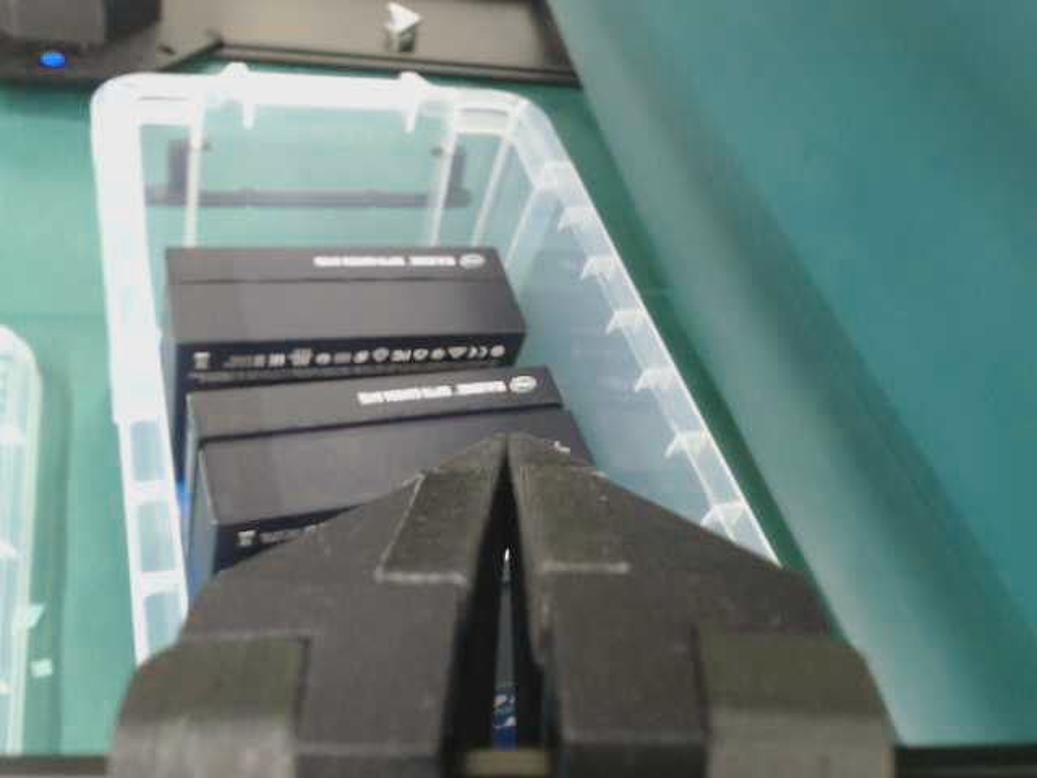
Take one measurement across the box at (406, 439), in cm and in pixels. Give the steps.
True span: about 15.0 cm
Endpoints: (190, 512), (554, 390)
Span in the image = sqrt((554 - 190)^2 + (512 - 390)^2) = 384 px
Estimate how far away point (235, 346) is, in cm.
40.4
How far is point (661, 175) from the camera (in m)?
0.74
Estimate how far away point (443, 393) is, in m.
0.42
